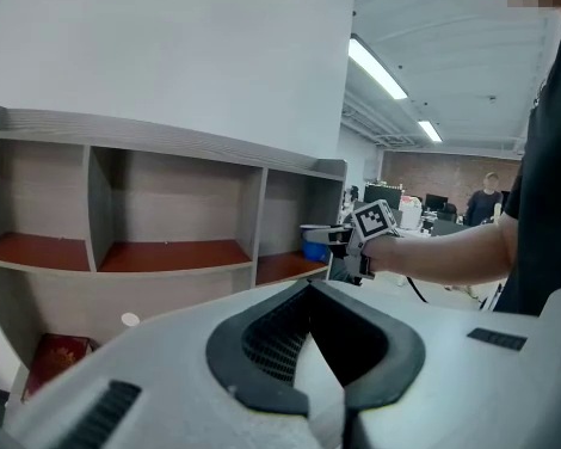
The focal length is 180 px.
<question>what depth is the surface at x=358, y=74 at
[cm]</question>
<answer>About 185 centimetres</answer>
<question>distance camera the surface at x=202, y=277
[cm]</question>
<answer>About 48 centimetres</answer>
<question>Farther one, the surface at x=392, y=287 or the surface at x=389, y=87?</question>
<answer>The surface at x=392, y=287</answer>
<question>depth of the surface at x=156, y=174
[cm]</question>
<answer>About 36 centimetres</answer>
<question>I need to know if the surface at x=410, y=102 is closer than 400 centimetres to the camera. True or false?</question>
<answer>True</answer>
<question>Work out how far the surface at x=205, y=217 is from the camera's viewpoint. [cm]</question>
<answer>About 45 centimetres</answer>
